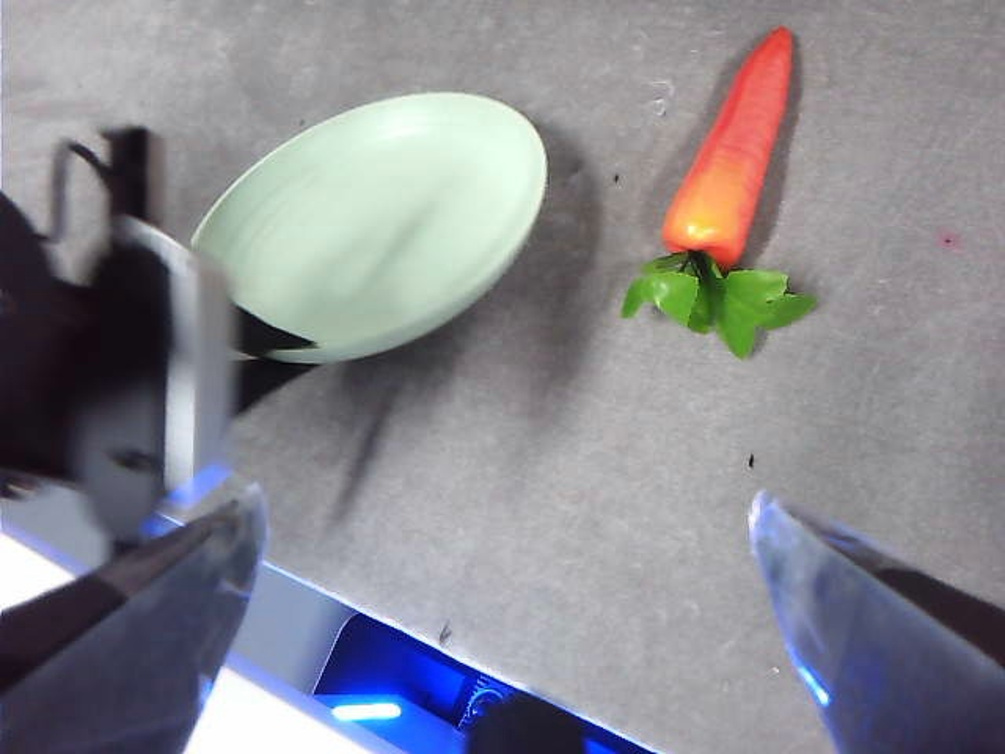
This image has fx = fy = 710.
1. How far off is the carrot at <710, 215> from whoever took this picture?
~31.9 centimeters
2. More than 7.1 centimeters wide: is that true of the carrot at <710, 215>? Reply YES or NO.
NO
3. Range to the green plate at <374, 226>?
~39.5 centimeters
